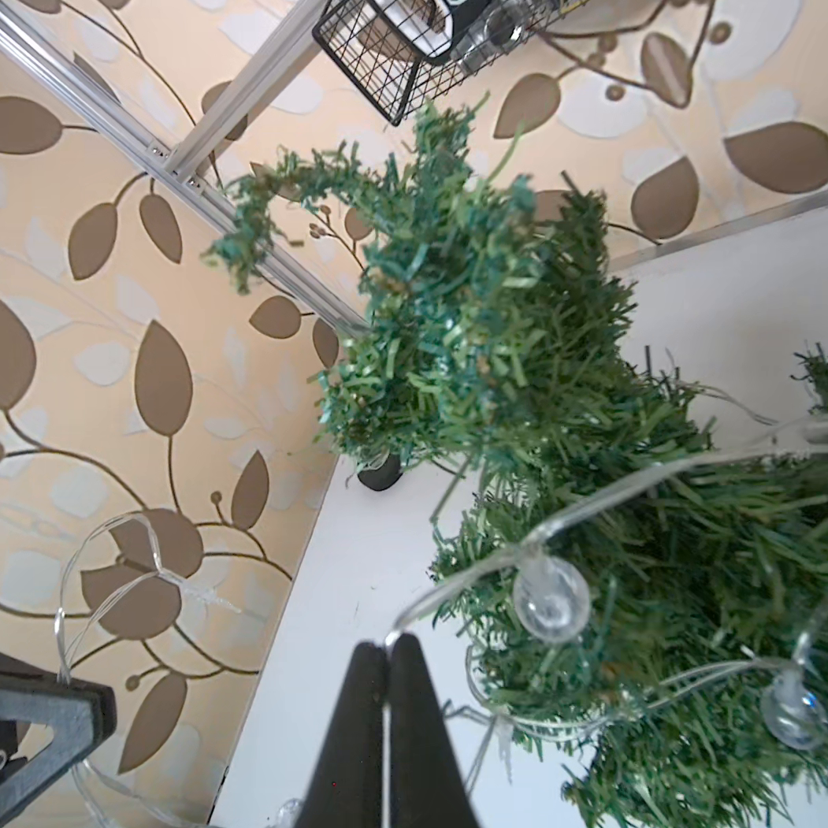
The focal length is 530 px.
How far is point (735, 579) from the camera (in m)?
0.176
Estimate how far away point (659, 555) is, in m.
0.187
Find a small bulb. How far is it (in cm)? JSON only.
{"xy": [796, 718], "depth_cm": 15.8}
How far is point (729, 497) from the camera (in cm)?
17.4
